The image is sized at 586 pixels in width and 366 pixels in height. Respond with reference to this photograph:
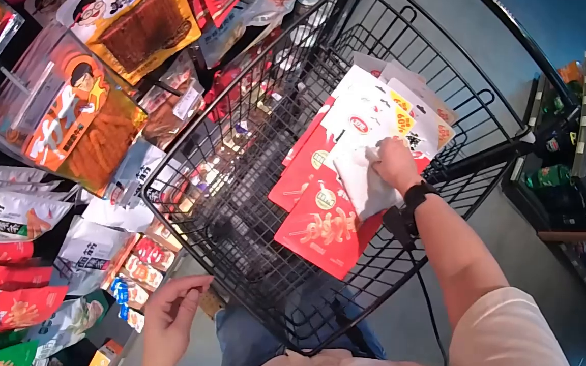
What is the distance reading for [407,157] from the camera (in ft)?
1.663

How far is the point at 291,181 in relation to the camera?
59.6 cm

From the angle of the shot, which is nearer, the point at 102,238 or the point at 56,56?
the point at 56,56

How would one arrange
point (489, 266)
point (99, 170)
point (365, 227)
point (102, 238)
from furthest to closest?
1. point (102, 238)
2. point (365, 227)
3. point (99, 170)
4. point (489, 266)

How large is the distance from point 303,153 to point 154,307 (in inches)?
15.44

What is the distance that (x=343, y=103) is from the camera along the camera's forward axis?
588 mm

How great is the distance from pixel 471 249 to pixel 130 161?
65.6 centimetres

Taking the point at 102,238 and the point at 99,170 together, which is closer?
the point at 99,170

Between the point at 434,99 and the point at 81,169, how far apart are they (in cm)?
63.5

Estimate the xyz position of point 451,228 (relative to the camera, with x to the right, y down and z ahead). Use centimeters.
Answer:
(19.0, 5.2, 33.7)

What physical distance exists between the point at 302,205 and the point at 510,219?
58.14 inches

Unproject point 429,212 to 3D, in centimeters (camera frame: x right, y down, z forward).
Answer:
(18.0, 3.7, 38.5)

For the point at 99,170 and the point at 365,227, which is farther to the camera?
the point at 365,227

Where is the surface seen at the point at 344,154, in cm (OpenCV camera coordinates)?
(9.7, -5.4, 58.3)

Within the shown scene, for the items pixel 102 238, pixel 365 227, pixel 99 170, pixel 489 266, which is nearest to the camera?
pixel 489 266

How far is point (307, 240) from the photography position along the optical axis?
0.590 metres

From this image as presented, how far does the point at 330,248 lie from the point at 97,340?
106.2cm

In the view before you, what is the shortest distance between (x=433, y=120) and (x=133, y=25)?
0.564 m

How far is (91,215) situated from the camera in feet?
1.930

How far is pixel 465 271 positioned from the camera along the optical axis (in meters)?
0.288

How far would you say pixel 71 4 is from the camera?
26.4 centimetres

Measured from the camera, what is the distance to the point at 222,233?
1.170m

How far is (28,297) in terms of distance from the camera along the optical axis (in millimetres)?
361
